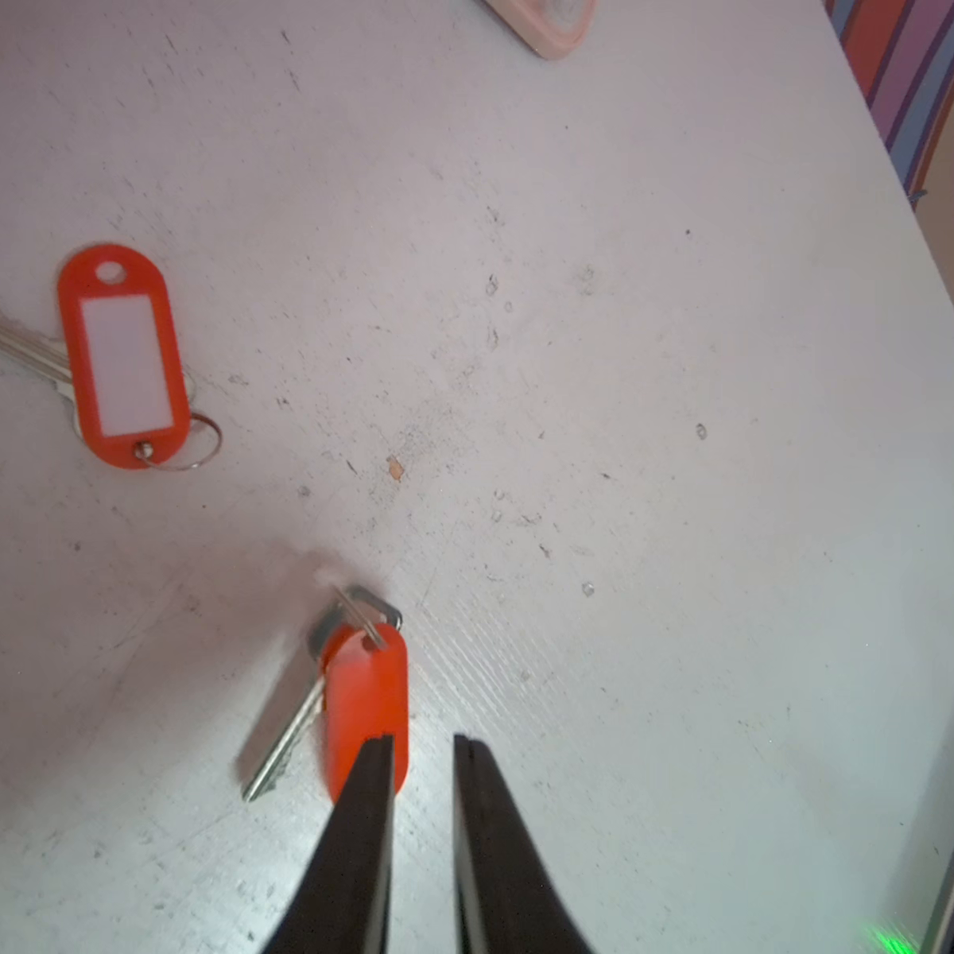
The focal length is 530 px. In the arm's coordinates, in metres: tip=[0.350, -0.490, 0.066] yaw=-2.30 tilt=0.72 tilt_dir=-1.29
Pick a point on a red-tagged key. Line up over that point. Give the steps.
Red-tagged key: pixel (366, 673)
Where the gripper would land: (353, 709)
Error right in the picture: about 0.004 m
Error up in the picture: about 0.008 m
Picture right, in the arm's axes = (cos(yaw), sin(yaw)) = (cos(-2.30), sin(-2.30)) = (-0.666, -0.746)
Picture up, in the arm's axes = (-sin(yaw), cos(yaw)) = (0.746, -0.666)
Move = error right * picture right + error up * picture up = 0.004 * (-0.666, -0.746) + 0.008 * (0.746, -0.666) = (0.003, -0.008) m
Goal = tip + move = (0.350, -0.490) + (0.003, -0.008) = (0.353, -0.498) m
Length of the move = sqrt(0.003^2 + (-0.008)^2) = 0.009 m
Lined up already (within 0.02 m)? 0.009 < 0.02, so yes
